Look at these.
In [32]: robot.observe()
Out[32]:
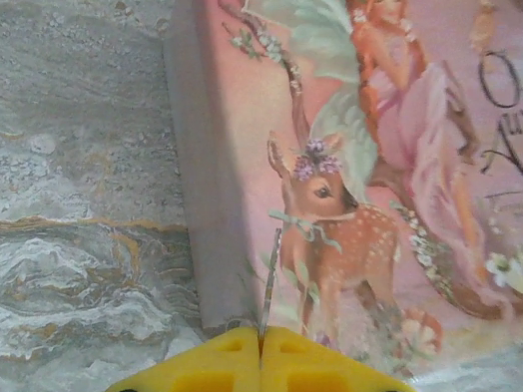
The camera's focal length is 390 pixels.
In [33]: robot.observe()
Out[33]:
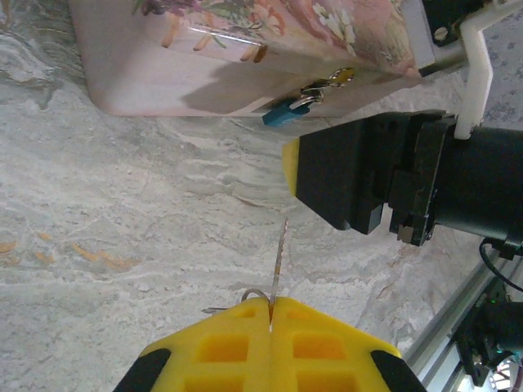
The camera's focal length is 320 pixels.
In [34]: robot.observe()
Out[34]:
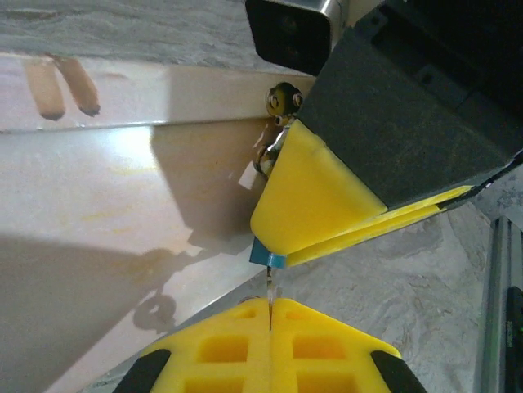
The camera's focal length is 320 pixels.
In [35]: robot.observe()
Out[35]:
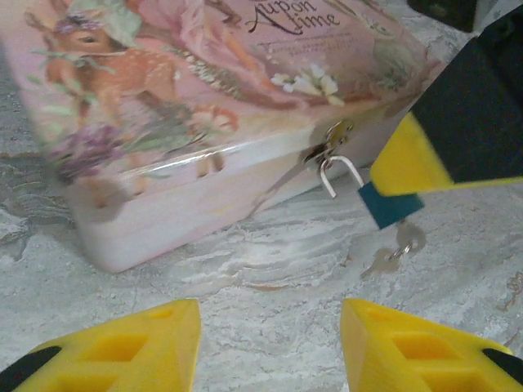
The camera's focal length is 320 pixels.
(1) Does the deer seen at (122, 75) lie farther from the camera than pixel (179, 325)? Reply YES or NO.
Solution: YES
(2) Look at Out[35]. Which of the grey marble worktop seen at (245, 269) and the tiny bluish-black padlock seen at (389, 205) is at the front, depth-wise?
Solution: tiny bluish-black padlock
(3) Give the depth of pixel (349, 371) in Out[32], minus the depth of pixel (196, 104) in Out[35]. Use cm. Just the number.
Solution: -5.8
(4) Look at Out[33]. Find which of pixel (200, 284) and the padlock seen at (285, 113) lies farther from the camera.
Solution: padlock seen at (285, 113)
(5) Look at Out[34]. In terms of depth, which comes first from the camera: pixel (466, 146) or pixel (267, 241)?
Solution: pixel (466, 146)
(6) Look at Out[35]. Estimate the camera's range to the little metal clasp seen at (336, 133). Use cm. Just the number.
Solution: 16.6
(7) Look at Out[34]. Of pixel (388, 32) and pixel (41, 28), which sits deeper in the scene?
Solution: pixel (41, 28)
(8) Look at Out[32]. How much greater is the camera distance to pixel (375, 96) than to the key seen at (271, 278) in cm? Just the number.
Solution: 3.2
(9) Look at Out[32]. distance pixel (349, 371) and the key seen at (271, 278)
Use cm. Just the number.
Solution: 4.8
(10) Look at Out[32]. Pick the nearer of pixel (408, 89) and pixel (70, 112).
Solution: pixel (408, 89)
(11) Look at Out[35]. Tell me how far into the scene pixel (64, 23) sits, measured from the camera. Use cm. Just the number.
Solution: 12.7
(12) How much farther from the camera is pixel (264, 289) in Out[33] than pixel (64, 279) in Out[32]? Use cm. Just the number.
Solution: 4.5
